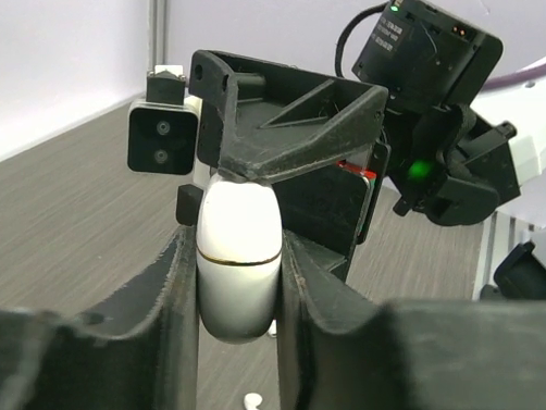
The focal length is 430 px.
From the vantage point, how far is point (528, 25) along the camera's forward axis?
24.23 inches

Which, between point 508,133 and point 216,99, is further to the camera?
point 508,133

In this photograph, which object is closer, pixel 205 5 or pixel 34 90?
pixel 34 90

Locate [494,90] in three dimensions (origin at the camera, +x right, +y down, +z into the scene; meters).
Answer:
(0.153, -0.079, 0.299)

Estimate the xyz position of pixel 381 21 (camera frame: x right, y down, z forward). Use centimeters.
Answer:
(6.1, -10.5, 24.2)

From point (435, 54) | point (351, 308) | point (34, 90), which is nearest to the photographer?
point (351, 308)

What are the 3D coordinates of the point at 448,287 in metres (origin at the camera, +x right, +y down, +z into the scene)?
(0.241, 0.113, 0.604)

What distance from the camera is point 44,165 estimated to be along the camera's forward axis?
652mm

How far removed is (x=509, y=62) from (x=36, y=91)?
2.474 feet

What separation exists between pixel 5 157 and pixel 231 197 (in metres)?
0.687

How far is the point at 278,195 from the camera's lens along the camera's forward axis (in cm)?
20.5

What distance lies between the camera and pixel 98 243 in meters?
0.548

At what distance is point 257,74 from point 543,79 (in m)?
0.211

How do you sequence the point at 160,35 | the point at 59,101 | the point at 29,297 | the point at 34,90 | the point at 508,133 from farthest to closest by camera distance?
the point at 160,35 → the point at 59,101 → the point at 34,90 → the point at 29,297 → the point at 508,133

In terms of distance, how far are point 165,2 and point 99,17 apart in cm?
15.9

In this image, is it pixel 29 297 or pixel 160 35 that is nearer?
pixel 29 297

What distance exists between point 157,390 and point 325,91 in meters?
0.130

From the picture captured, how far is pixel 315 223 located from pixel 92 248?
0.428 meters

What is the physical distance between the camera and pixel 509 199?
297 millimetres

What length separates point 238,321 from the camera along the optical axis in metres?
0.114

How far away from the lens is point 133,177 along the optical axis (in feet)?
2.195

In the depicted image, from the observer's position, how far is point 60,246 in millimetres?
531

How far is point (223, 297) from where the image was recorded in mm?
111
